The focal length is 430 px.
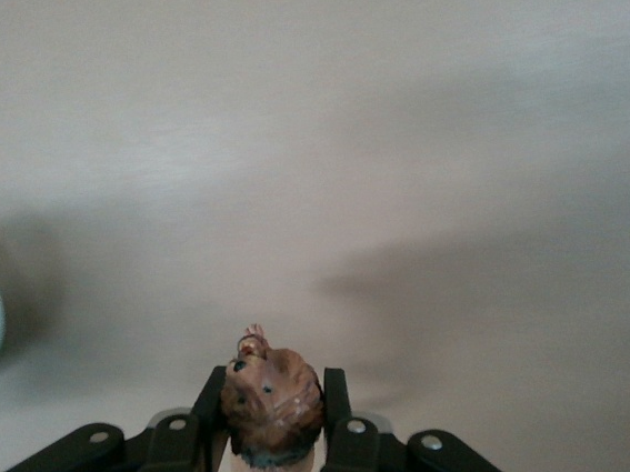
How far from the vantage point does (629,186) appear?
0.724 ft

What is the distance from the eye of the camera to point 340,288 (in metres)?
0.245

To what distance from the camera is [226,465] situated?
27.8 centimetres

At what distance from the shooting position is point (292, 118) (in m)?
0.227

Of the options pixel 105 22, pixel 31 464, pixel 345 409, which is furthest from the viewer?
pixel 105 22

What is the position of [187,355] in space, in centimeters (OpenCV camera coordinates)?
(-7.9, 7.4, 26.3)

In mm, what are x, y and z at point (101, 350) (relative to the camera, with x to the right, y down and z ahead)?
(-135, 73, 267)

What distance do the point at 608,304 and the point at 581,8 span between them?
151 millimetres

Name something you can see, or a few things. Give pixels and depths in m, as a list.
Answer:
- lion statue [271,395]: 0.121 m

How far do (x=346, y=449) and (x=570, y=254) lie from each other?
18.4 centimetres

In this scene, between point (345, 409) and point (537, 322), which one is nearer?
point (345, 409)

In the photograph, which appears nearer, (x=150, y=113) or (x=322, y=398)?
(x=322, y=398)

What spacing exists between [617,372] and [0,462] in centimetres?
40.5

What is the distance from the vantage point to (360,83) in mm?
221

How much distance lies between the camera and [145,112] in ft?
0.764

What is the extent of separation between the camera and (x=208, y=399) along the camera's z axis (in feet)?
0.438

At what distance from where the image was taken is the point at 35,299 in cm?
26.3

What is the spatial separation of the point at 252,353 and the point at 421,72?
0.163 m
